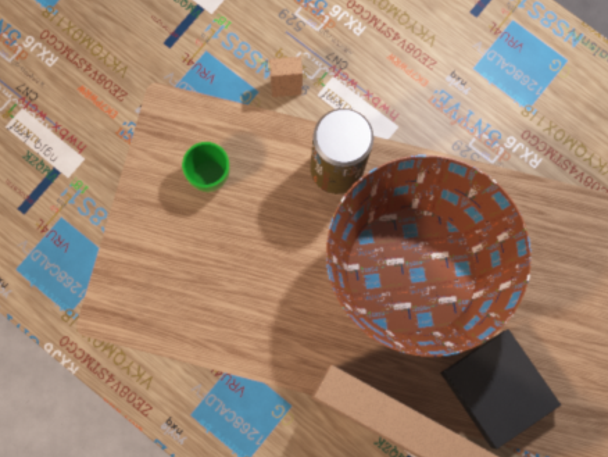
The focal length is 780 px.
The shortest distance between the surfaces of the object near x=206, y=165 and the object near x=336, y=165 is 9.6 centimeters.
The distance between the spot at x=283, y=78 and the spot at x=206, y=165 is 14.2 centimeters.
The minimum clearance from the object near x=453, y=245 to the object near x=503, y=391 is 3.2 centimeters.
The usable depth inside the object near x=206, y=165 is 4.3 centimeters.
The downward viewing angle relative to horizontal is 77 deg.
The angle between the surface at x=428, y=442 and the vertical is 90 deg.
